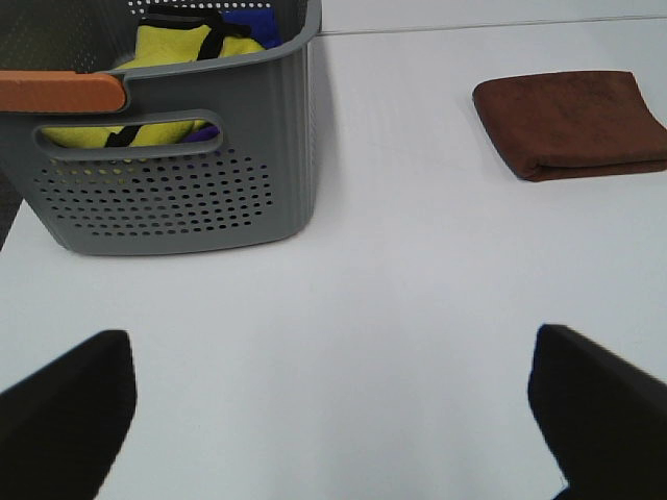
What is the two-direction offset between the gripper axis and the orange-brown strip at (63, 91)? [cm] Tell me briefly.
14.6cm to the left and 4.1cm up, roughly.
find the forward offset of the orange-brown strip at (63, 91) from the fingertips along the gripper's pointing direction
[cm] Tell me briefly.
About 19.6cm, forward only.
